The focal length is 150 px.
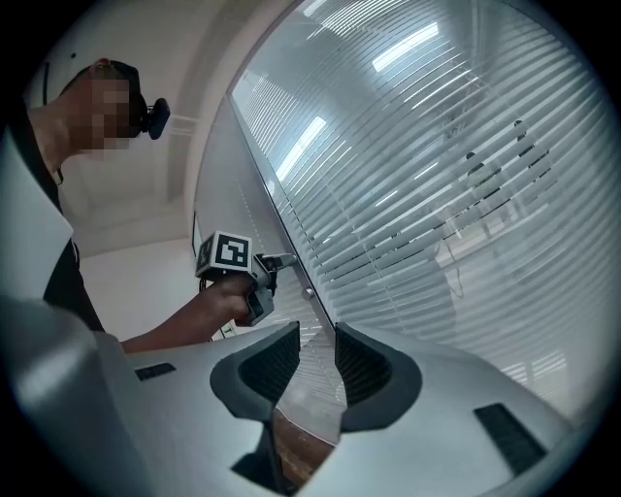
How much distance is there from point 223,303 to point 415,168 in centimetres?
35.7

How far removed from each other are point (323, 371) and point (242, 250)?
43.8cm

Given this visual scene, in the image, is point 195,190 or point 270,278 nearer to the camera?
point 270,278

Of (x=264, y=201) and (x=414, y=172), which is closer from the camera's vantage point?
(x=414, y=172)

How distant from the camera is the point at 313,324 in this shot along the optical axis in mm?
363

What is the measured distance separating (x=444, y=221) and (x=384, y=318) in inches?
7.89

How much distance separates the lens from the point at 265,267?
0.861ft

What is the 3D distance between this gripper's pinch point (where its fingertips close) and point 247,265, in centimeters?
15.2

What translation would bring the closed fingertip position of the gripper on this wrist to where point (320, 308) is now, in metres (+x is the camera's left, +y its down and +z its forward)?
(-0.025, 0.078, 0.207)

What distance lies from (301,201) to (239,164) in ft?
1.252

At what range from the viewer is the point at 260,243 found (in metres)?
0.471

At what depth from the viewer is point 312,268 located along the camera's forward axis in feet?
1.095

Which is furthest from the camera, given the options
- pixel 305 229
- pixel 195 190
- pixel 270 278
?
pixel 195 190

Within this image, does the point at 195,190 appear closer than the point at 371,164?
No

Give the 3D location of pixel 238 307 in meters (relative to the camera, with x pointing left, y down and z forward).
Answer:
(0.115, 0.090, 0.204)

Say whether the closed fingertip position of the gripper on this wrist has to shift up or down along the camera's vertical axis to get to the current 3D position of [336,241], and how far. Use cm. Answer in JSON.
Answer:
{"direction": "up", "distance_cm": 6.9}

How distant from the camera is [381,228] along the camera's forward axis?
0.772 ft

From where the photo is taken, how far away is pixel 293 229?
0.362 metres

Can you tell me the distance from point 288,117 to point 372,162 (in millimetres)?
282

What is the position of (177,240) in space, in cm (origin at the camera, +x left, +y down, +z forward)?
(179.5, -12.1, 153.2)

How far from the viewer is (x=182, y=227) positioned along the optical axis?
1625 millimetres

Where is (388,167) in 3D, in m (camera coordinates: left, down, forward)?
(-0.126, -0.136, 0.209)

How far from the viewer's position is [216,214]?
2.386ft

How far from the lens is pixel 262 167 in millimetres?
407

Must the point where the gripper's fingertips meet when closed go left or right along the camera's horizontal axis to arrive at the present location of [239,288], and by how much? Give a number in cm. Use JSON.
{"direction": "left", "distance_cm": 10.9}

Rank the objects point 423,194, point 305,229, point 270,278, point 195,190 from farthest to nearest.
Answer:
point 195,190 → point 305,229 → point 270,278 → point 423,194

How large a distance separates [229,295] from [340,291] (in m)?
0.213
